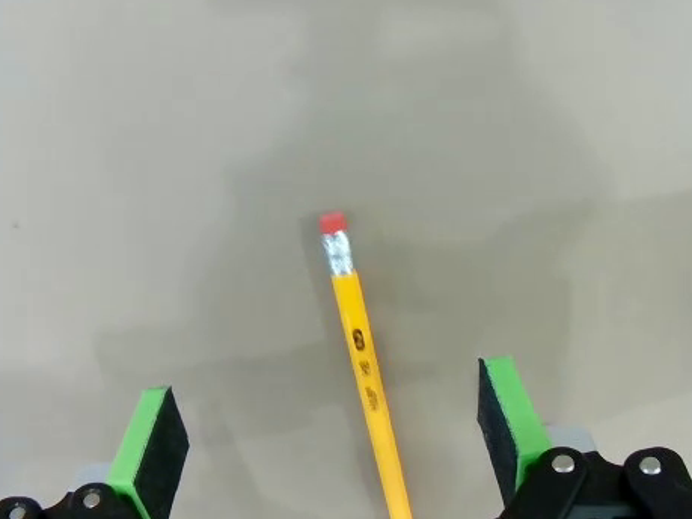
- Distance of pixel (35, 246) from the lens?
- 160 millimeters
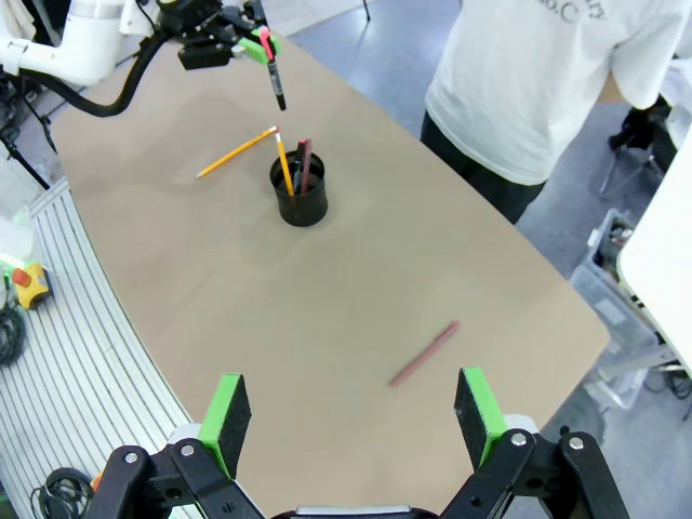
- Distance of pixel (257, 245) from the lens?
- 630 millimeters
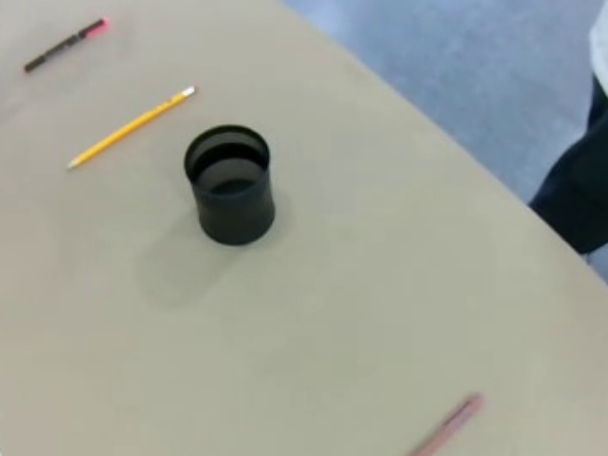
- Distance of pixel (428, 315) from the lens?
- 605 millimeters
